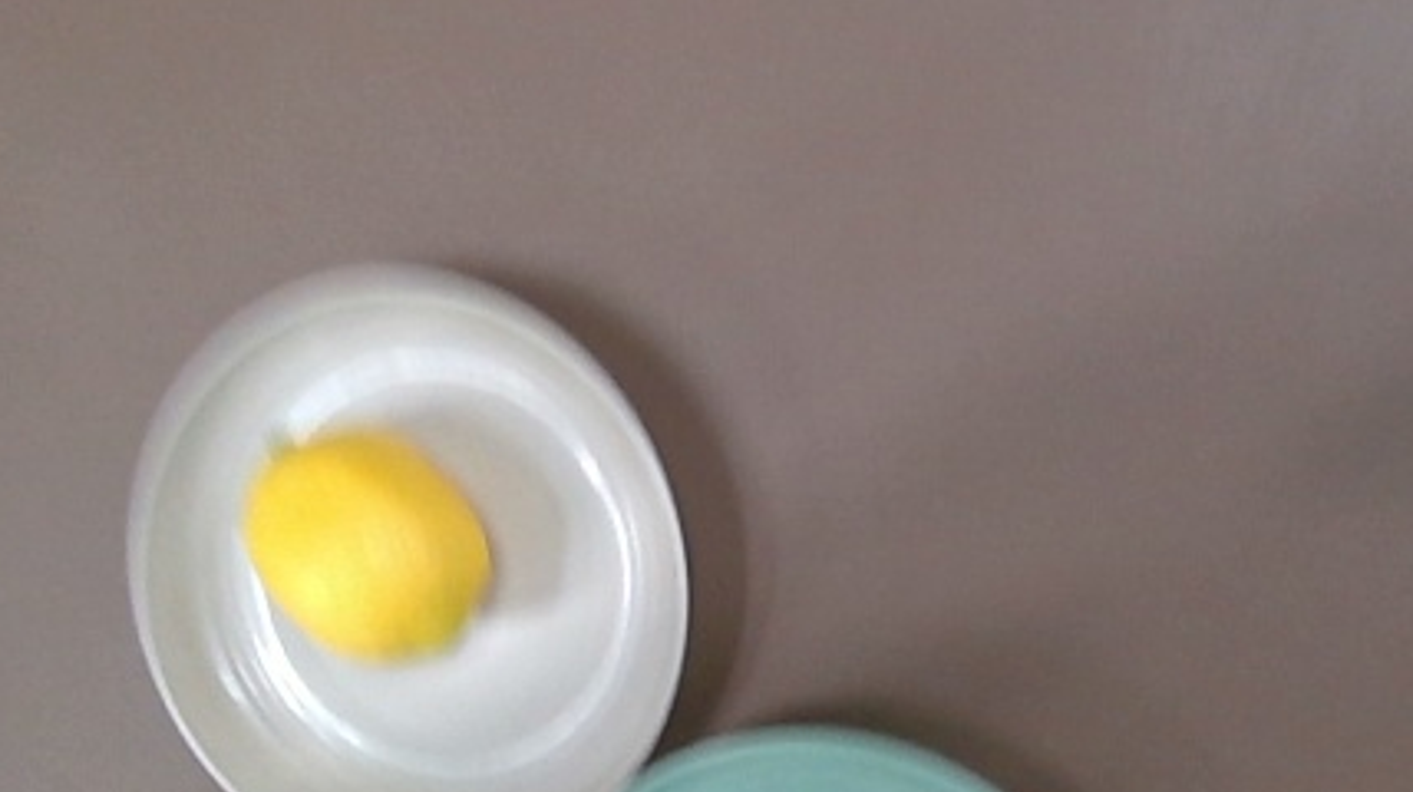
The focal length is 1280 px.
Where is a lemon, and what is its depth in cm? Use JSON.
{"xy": [371, 542], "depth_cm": 37.8}
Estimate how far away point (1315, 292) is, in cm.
38.2
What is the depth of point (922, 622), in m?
0.409
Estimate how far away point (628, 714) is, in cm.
41.4
